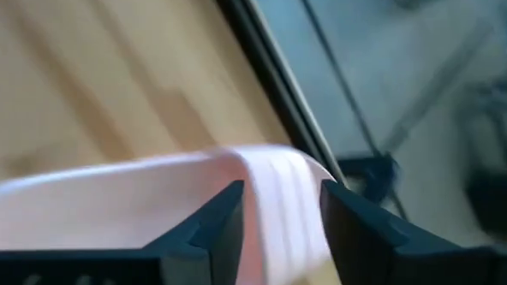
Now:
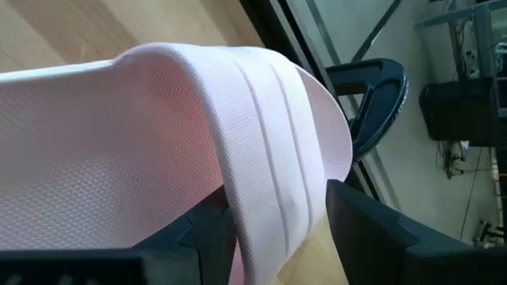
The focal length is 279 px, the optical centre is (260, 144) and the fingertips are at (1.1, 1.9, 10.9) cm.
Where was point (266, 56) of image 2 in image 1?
[284, 152]
